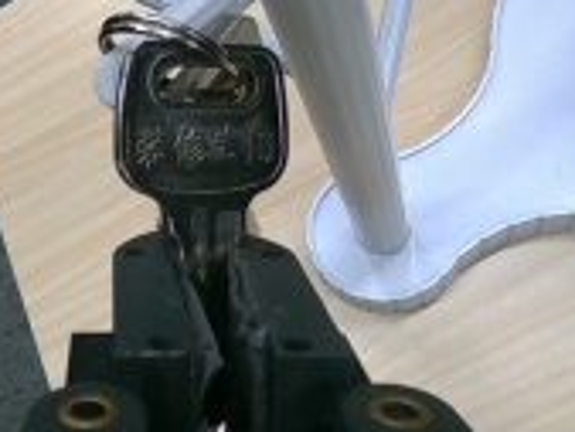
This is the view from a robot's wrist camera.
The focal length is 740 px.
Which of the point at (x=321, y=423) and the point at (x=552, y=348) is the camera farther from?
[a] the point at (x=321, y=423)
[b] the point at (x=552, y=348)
b
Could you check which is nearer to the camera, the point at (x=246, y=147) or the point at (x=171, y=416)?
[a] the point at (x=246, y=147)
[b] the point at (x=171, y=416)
b
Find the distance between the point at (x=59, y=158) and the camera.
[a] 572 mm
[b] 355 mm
b
